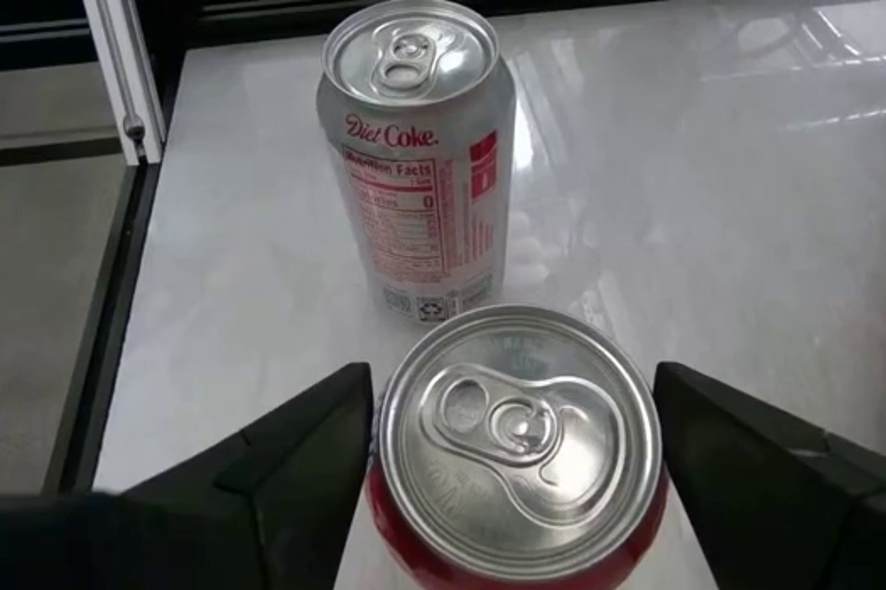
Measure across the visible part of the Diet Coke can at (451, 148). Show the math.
Actual size ≈ 5.9 cm
Edge pixels: (343, 183), (513, 129)
Size in the image = sqrt((513 - 343)^2 + (183 - 129)^2) = 178 px
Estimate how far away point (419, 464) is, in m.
0.097
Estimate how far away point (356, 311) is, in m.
0.267
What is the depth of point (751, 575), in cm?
7.5
